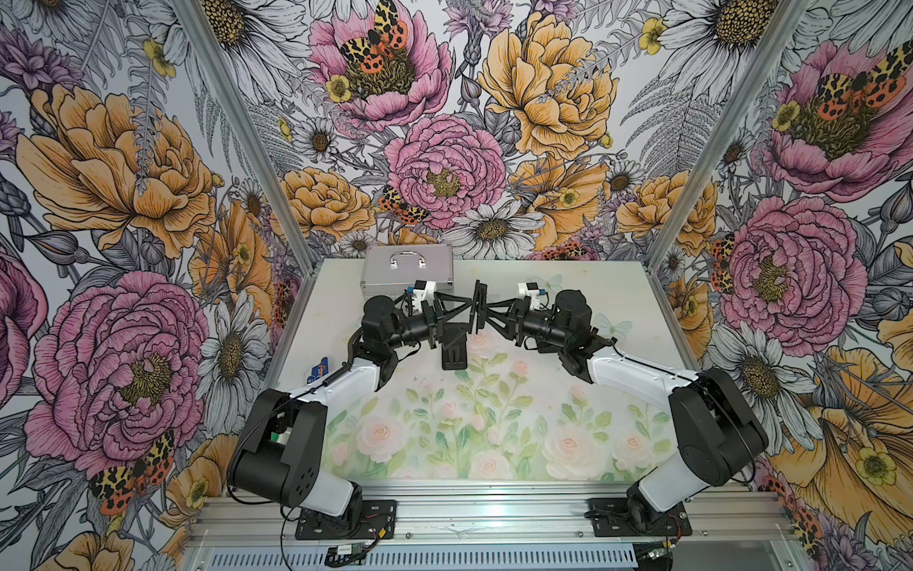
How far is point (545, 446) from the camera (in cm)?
85.5
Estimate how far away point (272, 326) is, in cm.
105.7
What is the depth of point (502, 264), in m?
1.281
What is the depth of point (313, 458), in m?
0.463
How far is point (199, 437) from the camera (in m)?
0.761
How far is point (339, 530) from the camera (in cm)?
68.8
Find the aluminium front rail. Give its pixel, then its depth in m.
(279, 521), 0.724 m
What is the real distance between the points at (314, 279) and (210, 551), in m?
0.765
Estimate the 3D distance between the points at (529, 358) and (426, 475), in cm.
40.3
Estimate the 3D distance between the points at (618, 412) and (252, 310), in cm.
98.2
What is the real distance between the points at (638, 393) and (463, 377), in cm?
49.1
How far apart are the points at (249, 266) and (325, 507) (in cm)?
64.8
